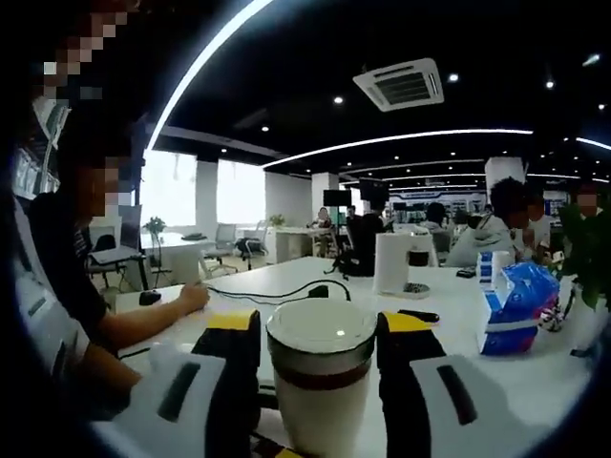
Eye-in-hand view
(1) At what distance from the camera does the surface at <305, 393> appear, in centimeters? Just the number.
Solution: 7.4
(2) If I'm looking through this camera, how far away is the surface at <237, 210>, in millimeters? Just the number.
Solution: 5094
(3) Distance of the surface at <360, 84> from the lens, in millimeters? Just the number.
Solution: 2010
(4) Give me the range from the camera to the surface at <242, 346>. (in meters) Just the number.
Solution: 0.068
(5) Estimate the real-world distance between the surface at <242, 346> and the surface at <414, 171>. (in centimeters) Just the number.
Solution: 622.8
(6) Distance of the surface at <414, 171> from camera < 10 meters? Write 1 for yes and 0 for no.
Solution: 1
